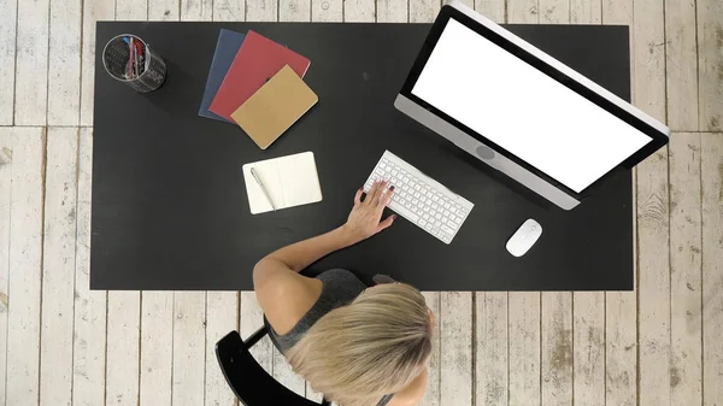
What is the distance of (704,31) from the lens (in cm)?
205

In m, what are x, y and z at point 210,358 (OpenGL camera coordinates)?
(-0.60, -0.62, -1.97)

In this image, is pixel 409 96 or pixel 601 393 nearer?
pixel 409 96

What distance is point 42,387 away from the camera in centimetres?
196

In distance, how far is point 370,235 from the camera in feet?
4.00

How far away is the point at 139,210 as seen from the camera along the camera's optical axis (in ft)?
4.06

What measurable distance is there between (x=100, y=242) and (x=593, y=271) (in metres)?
1.23

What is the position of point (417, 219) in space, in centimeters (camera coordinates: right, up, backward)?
(14, -4, -123)

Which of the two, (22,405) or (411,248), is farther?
(22,405)

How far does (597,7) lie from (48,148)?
7.64 feet

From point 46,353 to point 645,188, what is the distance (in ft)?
8.17

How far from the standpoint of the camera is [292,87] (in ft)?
4.09

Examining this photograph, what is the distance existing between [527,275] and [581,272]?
14 centimetres

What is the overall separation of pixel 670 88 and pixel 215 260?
1.92m

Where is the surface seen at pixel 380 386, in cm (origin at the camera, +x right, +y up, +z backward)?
(4, -36, -96)

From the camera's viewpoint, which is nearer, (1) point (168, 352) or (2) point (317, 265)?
(2) point (317, 265)

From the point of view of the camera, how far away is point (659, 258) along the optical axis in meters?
2.00

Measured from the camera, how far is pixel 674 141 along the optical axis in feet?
6.63

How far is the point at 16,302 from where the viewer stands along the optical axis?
1977 millimetres

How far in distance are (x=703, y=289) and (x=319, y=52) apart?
1.81 meters

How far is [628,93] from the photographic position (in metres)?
1.25
